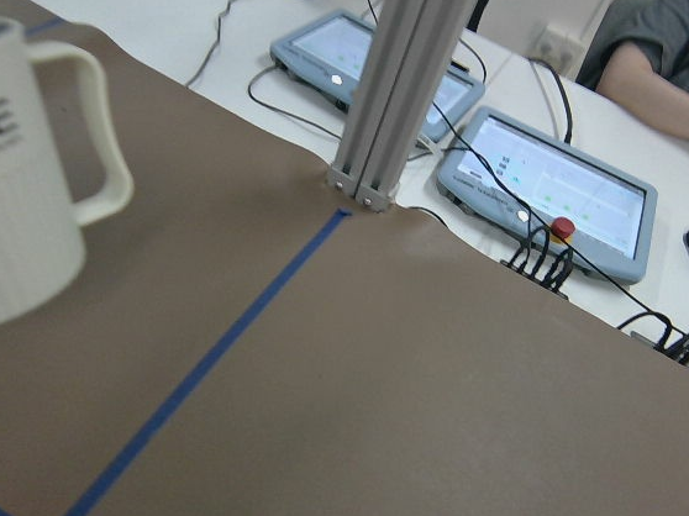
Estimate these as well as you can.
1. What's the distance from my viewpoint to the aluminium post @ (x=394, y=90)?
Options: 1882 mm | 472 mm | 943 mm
472 mm
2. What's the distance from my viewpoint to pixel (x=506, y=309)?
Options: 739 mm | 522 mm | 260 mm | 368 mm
522 mm
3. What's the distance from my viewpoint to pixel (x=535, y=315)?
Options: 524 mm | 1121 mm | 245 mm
524 mm
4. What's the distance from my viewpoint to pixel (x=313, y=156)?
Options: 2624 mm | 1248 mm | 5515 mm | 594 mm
594 mm
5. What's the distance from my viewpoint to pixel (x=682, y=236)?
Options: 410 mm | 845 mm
845 mm
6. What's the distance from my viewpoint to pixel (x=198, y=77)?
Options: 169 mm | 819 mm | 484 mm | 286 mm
819 mm
